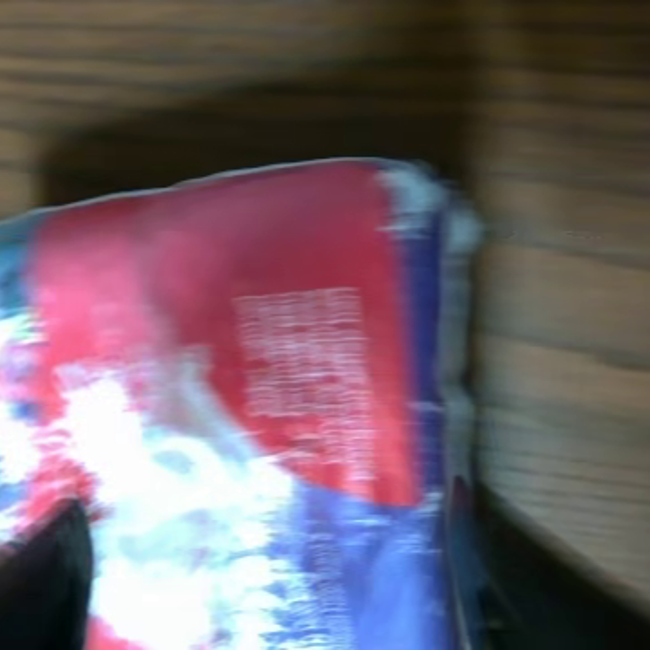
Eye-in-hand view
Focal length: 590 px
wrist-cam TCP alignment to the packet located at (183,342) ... left 1.3cm; up 2.3cm
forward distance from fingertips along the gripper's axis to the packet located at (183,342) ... 2.6cm
